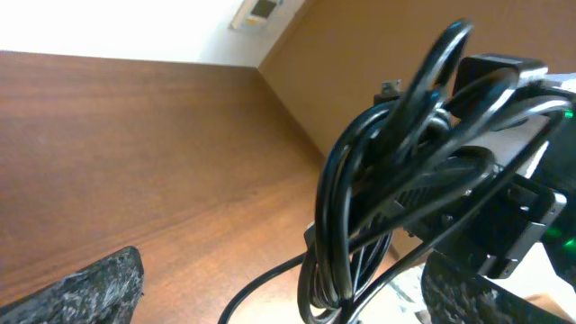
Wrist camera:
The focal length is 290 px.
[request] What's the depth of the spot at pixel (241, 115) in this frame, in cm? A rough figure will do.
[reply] About 82 cm from the camera.
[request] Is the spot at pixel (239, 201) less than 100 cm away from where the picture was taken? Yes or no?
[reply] yes
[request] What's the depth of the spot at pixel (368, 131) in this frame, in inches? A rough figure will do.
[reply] Maybe 4 in.
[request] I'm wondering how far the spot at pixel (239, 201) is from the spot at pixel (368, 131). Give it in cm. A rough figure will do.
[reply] About 55 cm apart.
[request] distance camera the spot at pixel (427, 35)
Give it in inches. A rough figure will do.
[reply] About 30 in.
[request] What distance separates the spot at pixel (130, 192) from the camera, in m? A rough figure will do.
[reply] It's about 0.49 m away.
